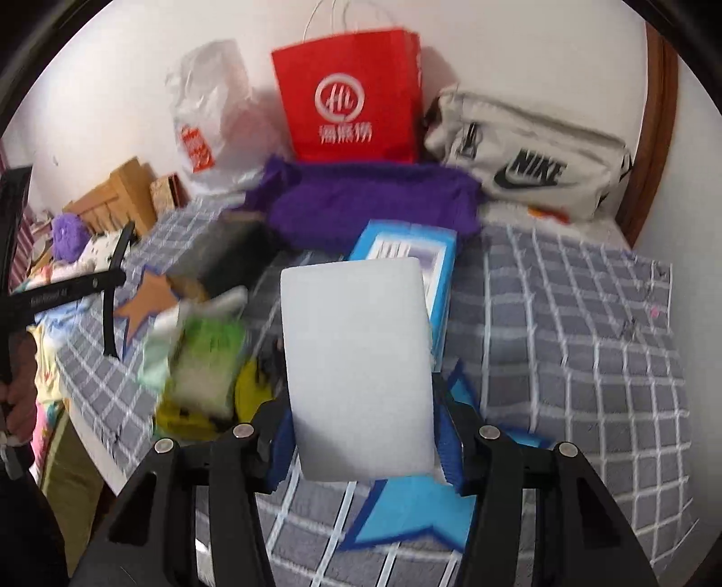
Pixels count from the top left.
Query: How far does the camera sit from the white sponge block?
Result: 10.0 cm
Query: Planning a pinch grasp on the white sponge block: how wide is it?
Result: 5.3 cm
